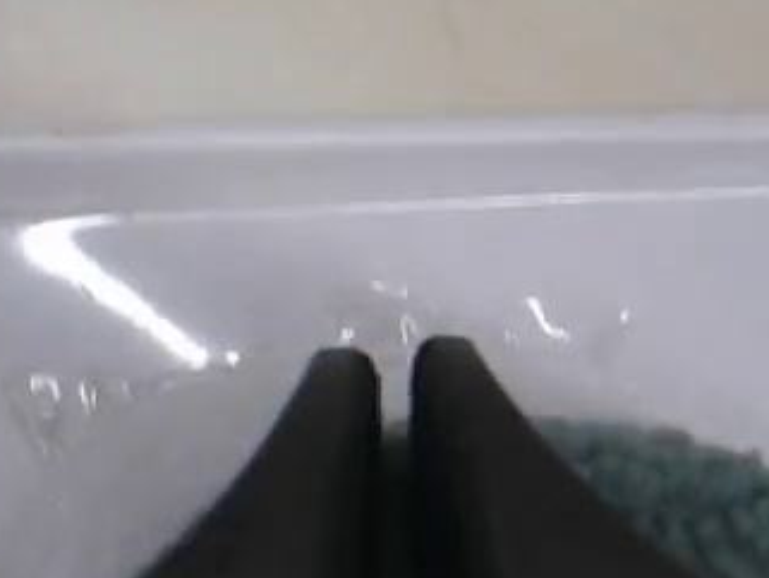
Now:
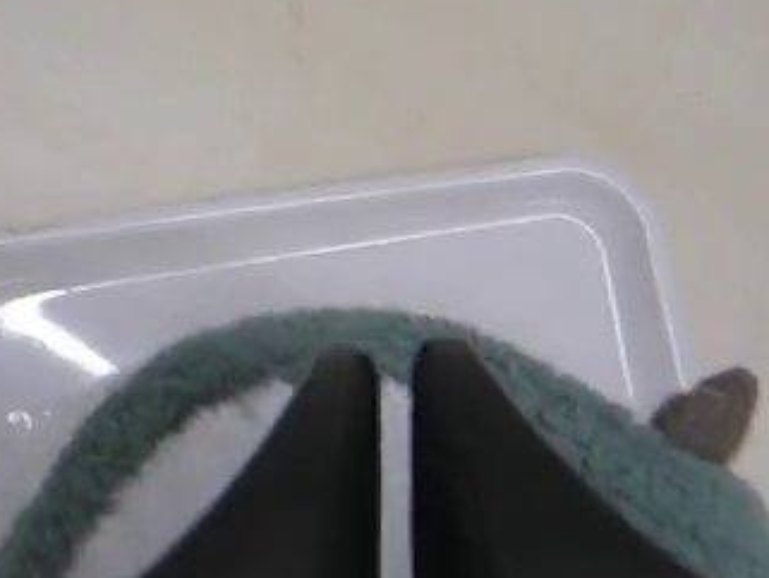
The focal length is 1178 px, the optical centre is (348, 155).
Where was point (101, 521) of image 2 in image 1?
out of view
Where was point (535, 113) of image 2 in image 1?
out of view
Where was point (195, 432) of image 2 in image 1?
hidden
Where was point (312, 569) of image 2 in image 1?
on the gripper
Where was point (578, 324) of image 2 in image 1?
out of view
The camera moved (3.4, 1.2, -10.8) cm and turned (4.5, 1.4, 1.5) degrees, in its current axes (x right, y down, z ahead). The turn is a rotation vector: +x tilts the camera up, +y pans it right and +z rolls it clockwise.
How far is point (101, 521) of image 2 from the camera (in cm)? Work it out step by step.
Same point in image 1: out of view, so can't triangulate
Depth ≈ 35.6 cm
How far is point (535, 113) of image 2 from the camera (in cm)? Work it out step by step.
Same point in image 1: out of view, so can't triangulate
Depth ≈ 39.4 cm
